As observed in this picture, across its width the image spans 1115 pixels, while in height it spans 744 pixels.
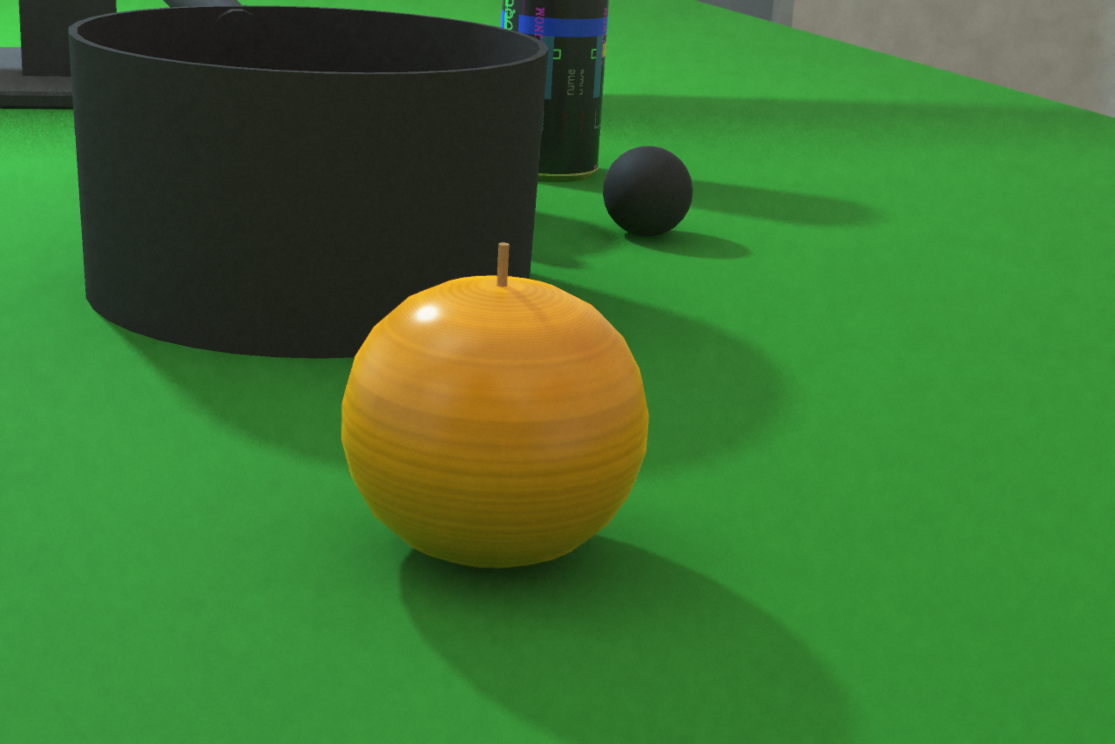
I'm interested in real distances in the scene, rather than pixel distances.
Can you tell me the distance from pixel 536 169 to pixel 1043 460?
21.0 cm

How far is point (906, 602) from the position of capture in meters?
0.397

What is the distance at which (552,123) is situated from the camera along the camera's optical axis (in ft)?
2.644

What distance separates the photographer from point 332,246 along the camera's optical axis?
1.739 ft

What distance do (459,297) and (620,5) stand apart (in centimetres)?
125.8

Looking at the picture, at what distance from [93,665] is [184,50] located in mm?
358

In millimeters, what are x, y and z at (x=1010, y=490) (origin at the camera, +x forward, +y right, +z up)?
(468, 130, -34)

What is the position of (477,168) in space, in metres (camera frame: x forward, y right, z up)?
(0.548, -0.027, 0.068)

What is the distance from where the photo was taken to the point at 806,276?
26.66 inches

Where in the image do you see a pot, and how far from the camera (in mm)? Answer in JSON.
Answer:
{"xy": [296, 167], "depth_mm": 519}

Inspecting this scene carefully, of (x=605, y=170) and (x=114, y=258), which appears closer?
(x=114, y=258)

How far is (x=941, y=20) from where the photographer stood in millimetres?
3085

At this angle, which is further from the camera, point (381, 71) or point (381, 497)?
point (381, 71)

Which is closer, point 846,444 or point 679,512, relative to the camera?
point 679,512

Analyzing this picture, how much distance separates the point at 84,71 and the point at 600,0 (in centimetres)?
32.0

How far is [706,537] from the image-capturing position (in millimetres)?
425

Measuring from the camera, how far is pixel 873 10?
10.138 feet

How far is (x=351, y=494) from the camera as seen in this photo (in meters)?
0.439
